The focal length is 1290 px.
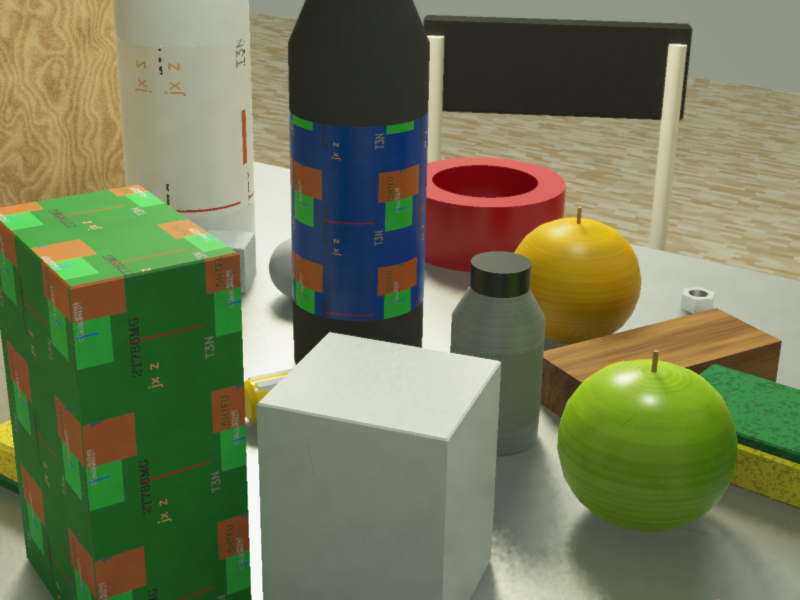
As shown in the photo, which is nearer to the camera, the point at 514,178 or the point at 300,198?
the point at 300,198

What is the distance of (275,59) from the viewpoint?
18.222 feet

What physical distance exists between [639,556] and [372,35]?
11.32 inches

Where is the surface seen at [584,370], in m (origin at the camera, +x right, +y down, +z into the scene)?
(0.098, 0.038, 0.685)

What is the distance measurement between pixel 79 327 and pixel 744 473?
1.120ft

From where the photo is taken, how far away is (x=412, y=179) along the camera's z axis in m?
0.693

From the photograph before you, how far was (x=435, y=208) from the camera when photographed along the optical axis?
881 millimetres

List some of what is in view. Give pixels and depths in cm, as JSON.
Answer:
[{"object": "bottle", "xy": [506, 337], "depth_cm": 62.9}]

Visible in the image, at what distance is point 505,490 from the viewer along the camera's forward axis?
0.625 meters

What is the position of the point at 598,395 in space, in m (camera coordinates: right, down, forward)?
(0.088, 0.043, 0.574)

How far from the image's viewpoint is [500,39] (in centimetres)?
203.6

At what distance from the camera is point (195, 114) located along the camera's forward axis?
0.832 m

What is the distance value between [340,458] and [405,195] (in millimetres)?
234

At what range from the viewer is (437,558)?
49.2cm

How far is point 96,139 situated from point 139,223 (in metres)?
0.598

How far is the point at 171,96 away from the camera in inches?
32.51

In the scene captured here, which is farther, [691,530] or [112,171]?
[112,171]

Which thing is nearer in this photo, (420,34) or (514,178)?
(420,34)
